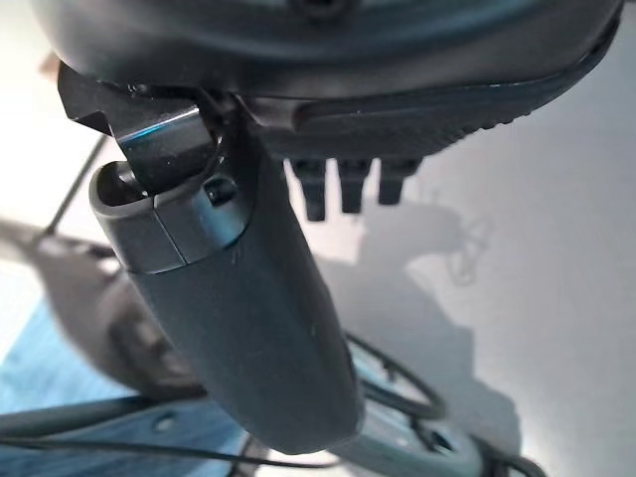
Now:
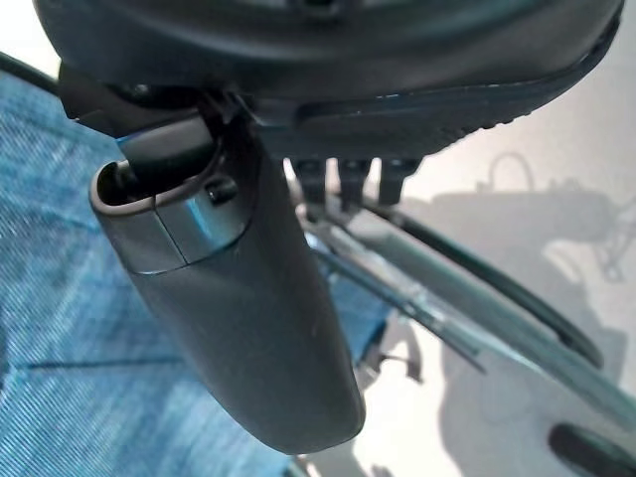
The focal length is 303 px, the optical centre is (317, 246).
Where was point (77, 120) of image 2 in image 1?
on the gripper
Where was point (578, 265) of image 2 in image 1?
[428, 277]
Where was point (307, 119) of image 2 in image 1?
on the gripper
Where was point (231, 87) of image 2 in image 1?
on the gripper
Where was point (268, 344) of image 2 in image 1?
on the gripper
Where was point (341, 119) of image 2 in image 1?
on the gripper
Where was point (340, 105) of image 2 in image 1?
on the gripper
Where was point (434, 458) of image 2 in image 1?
out of view
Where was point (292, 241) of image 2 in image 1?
on the gripper
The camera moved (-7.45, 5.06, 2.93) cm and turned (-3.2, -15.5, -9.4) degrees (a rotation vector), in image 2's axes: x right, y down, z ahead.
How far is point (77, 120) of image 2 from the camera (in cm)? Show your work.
In image 1: it moves with the camera, so can't triangulate
Depth by eye ≈ 5.3 cm
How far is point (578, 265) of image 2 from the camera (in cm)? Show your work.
In image 1: (428, 277)
Lens distortion: small
Corrected for the turn = (428, 277) rotated by (3.2, 15.5, 9.4) degrees = (526, 291)
Parallax in x = 526 − 578 = -52 px
Pixels from centre = 526 − 317 = 209 px
Depth = (focal length × move right − pixels from centre × move ahead) / parallax = (303 × (-7.45) − 209 × 2.93) / (-52) = (-2257.35 − 612.37) / (-52) = -2869.72 / (-52) = 55.2 cm
